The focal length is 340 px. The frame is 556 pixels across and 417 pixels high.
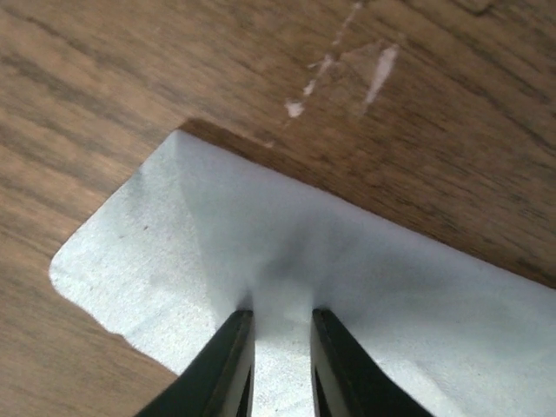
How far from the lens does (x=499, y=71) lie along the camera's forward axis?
6.4 centimetres

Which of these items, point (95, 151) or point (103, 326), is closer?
point (95, 151)

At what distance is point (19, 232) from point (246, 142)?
2.63 inches

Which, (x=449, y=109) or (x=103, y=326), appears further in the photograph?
(x=103, y=326)

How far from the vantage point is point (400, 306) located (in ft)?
0.290

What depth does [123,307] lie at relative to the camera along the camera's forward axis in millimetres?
98

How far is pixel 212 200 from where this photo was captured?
0.079m

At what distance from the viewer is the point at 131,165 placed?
78mm

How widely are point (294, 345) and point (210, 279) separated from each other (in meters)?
0.032

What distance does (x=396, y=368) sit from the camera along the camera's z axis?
0.099 m

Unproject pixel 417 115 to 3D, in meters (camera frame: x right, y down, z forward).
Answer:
(0.029, -0.019, 0.069)

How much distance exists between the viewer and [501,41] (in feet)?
0.204

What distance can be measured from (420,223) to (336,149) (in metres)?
0.027

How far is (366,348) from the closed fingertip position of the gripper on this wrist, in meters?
0.025

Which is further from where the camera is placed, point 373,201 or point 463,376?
point 463,376

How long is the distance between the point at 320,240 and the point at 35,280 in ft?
0.270

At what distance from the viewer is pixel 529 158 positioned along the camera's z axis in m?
0.071

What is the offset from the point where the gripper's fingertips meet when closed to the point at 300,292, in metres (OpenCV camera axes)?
(0.005, -0.013, -0.007)

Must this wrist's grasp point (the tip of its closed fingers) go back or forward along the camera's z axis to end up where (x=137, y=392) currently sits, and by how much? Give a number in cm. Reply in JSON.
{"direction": "forward", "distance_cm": 2.1}

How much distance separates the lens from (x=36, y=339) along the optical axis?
0.353 ft

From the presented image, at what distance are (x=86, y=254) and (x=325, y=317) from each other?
0.216ft

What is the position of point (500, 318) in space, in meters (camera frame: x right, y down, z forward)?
(0.059, 0.029, 0.087)

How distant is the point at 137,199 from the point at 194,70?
3.3cm

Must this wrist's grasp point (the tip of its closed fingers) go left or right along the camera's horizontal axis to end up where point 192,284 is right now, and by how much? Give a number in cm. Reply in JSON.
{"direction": "left", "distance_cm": 2.4}

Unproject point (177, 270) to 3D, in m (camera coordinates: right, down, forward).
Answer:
(-0.026, 0.016, 0.089)
